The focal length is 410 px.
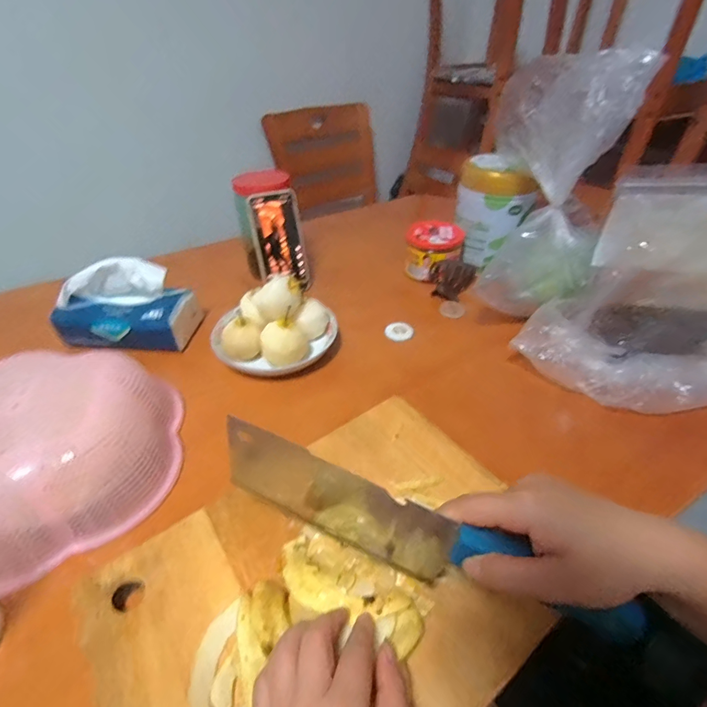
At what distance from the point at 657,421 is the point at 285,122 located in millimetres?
1358

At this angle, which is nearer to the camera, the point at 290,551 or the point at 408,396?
the point at 290,551

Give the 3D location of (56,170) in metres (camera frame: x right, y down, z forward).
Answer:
(-0.897, -0.554, 1.242)

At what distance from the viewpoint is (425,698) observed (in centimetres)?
27.4

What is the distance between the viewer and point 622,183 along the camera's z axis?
1.489 ft

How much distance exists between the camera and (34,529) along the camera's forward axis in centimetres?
35.4

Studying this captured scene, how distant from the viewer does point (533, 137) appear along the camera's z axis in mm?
557

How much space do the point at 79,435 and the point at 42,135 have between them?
125.4 cm

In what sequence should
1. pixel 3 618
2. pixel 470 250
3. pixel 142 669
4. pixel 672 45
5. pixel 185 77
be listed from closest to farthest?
pixel 142 669, pixel 3 618, pixel 470 250, pixel 672 45, pixel 185 77

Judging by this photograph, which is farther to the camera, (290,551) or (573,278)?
(573,278)

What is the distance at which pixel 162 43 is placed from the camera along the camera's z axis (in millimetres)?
1208

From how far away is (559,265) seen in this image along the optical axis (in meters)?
0.563

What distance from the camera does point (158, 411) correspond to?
1.518ft

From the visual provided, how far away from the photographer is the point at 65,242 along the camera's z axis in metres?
1.312

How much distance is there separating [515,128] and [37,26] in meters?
1.267

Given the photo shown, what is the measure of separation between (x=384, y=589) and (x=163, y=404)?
31.3 centimetres

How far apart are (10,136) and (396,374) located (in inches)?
52.04

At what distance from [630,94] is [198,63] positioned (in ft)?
4.261

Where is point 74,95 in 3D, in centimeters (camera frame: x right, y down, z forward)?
(-80.0, -74.0, 117.8)

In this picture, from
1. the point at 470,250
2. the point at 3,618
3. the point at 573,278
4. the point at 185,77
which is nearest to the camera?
the point at 3,618

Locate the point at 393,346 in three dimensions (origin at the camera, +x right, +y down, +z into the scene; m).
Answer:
(0.058, -0.009, 0.595)

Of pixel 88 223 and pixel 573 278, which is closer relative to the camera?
pixel 573 278

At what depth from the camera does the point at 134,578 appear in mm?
335
